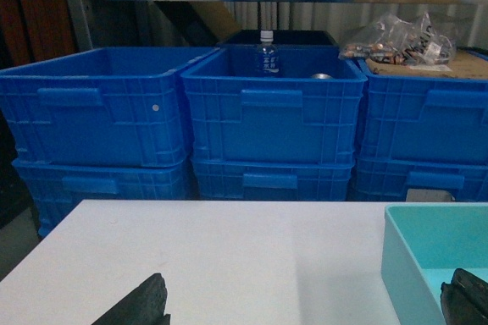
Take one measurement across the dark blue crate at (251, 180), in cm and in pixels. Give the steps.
Physical span ≈ 29.3 cm
Edges: (198, 179), (347, 184)
Span in the image = √((347 - 198)² + (184 - 179)²) = 149 px
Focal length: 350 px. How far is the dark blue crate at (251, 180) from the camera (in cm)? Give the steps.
Distance from the camera = focal length × physical span / span in the image = 350 × 29.3 / 149 = 68.8 cm
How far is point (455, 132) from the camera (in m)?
0.632
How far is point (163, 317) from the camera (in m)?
0.103
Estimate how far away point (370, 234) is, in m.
0.541
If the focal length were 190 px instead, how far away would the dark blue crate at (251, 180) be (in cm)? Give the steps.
Distance from the camera = focal length × physical span / span in the image = 190 × 29.3 / 149 = 37.4 cm
